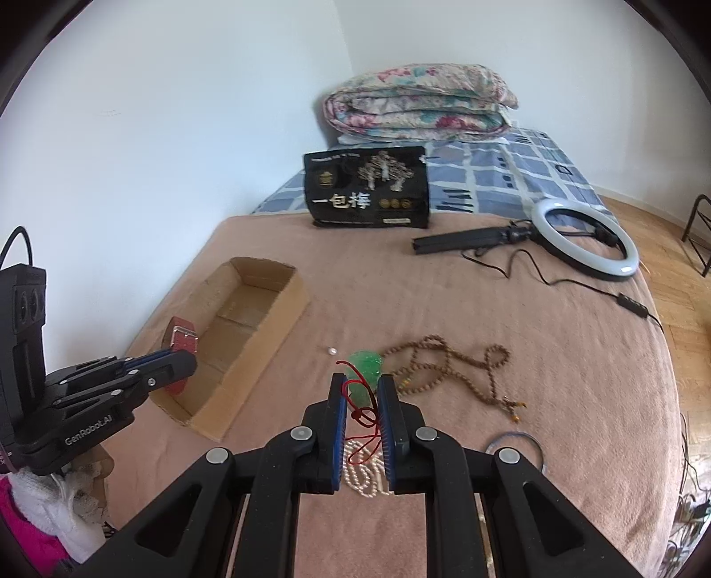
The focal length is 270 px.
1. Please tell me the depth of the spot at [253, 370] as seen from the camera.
31.6 cm
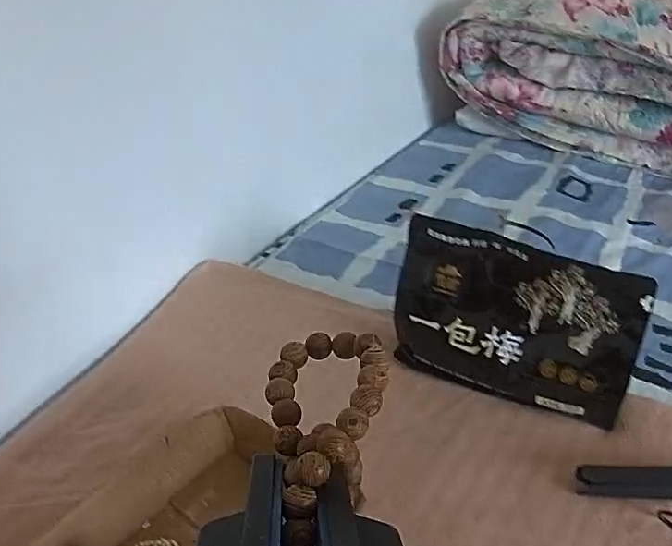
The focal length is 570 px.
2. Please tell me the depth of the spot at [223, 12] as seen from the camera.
64.6 cm
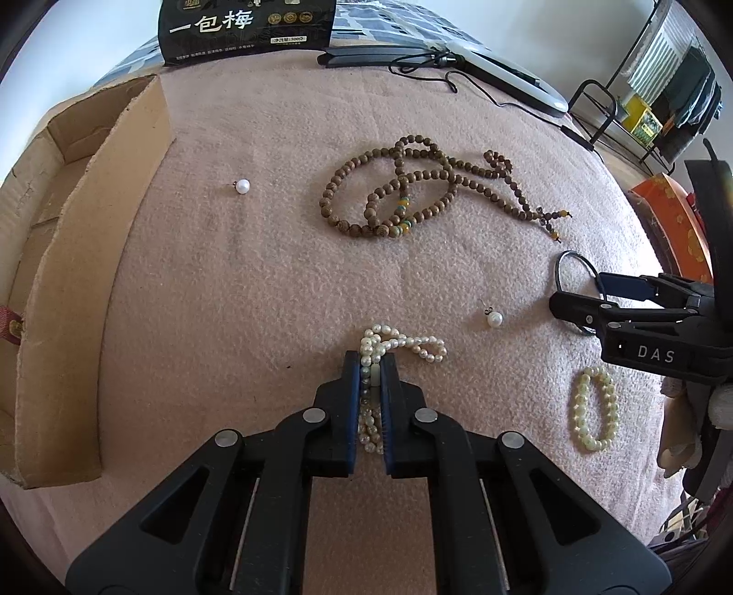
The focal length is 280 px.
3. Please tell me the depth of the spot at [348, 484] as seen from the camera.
10.1 cm
